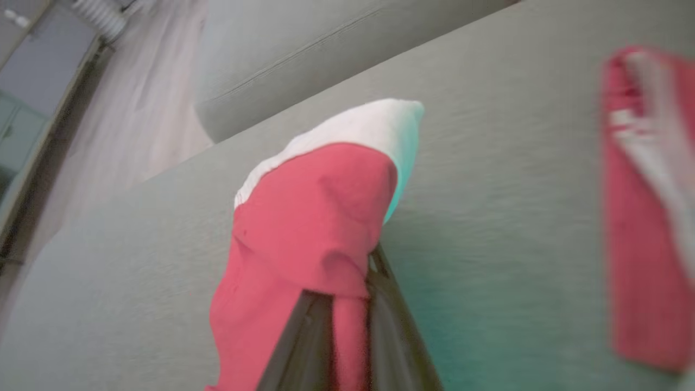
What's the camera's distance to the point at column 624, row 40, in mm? around 158 mm
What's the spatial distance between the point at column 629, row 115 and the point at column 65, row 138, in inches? around 115.9 in
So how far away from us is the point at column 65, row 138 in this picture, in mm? around 1917 mm
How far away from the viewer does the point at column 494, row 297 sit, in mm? around 134 mm
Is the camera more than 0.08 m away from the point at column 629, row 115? yes
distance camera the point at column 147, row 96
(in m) around 1.477 m
